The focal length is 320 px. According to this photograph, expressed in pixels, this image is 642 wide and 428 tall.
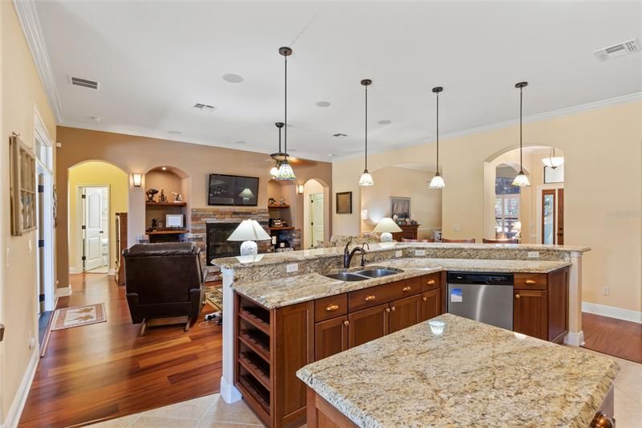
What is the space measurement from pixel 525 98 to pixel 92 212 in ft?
29.4

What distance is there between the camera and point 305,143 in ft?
23.2

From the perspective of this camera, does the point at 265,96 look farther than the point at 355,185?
No

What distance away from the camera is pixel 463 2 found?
7.86 ft

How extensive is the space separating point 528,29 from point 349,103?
89.2 inches

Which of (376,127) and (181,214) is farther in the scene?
(181,214)

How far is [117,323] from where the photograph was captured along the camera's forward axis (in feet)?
13.6

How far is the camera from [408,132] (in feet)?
20.0

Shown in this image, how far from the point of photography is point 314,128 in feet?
19.4

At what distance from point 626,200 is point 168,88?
6052 mm

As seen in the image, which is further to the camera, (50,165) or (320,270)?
(50,165)

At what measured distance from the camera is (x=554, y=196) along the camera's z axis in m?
7.68

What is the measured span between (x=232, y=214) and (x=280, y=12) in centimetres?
511

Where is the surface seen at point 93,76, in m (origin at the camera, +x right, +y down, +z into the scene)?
(-2.56, -1.55, 3.64)

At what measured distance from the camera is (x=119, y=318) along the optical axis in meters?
4.32

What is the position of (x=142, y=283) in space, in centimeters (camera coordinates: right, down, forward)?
(-203, 79, 368)

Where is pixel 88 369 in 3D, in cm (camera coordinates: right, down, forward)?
(-211, 141, 293)

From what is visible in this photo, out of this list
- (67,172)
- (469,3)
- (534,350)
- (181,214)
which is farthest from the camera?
(181,214)

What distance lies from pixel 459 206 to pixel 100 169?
26.1 feet

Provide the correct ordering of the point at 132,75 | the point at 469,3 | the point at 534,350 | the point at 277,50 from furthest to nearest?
the point at 132,75 → the point at 277,50 → the point at 469,3 → the point at 534,350

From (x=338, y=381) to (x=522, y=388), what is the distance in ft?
1.75

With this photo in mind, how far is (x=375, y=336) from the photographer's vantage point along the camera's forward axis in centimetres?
251

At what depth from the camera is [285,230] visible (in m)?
8.35
